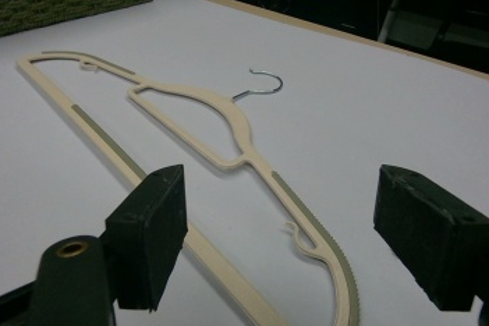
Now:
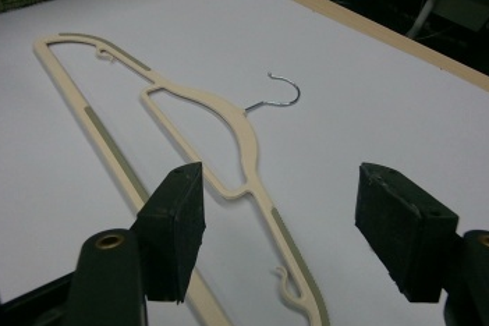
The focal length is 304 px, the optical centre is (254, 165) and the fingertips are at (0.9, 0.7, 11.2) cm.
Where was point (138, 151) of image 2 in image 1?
[130, 139]
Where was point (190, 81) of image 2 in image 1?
[175, 80]
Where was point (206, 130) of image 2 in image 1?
[196, 117]
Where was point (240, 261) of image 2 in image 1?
[246, 222]
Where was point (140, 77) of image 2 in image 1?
[125, 81]
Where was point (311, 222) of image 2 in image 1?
[313, 182]
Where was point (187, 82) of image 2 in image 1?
[172, 81]
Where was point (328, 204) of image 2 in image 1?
[327, 166]
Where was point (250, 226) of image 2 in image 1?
[252, 190]
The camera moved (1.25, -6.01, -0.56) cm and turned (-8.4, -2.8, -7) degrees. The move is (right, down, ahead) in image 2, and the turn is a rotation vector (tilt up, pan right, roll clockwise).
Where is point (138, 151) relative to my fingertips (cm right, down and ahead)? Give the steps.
Same point in image 1: (130, 139)
Lens distortion: small
With the camera's turn undone = (130, 139) rotated by (8.4, 2.8, 7) degrees = (151, 80)
Disparity in y = 80 − 151 = -71 px
Pixels from centre = 80 − 165 = -85 px
Depth = (focal length × move down − pixels from centre × move ahead) ÷ disparity = (304 × (-6.01) − (-85) × (-0.56)) ÷ (-71) = (-1827.04 − 47.6) ÷ (-71) = -1874.64 ÷ (-71) = 26.4 cm
Right of the camera = (x − centre x) × depth ÷ focal length = (138 − 254) × 26.4 ÷ 304 = -10.1 cm
Down from the camera = (y − centre y) × depth ÷ focal length = (151 − 165) × 26.4 ÷ 304 = -1.2 cm
From the fingertips = (right, down, depth) − fingertips = (-10.1, -1.2, 26.4) − (0.9, 0.7, 11.2) = (-11.0, -1.9, 15.2) cm
Would closing now pinch that exact spot? no
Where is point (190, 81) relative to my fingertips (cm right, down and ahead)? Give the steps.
Same point in image 1: (175, 80)
Lens distortion: small
With the camera's turn undone = (175, 80) rotated by (8.4, 2.8, 7) degrees = (201, 22)
Disparity in y = 22 − 81 = -59 px
Pixels from centre = 22 − 165 = -143 px
Depth = (focal length × move down − pixels from centre × move ahead) ÷ disparity = (304 × (-6.01) − (-143) × (-0.56)) ÷ (-59) = (-1827.04 − 80.08) ÷ (-59) = -1907.12 ÷ (-59) = 32.3 cm
Right of the camera = (x − centre x) × depth ÷ focal length = (190 − 254) × 32.3 ÷ 304 = -6.8 cm
Down from the camera = (y − centre y) × depth ÷ focal length = (81 − 165) × 32.3 ÷ 304 = -8.9 cm
From the fingertips = (right, down, depth) − fingertips = (-6.8, -8.9, 32.3) − (0.9, 0.7, 11.2) = (-7.7, -9.6, 21.1) cm
Would closing now pinch that exact spot? no
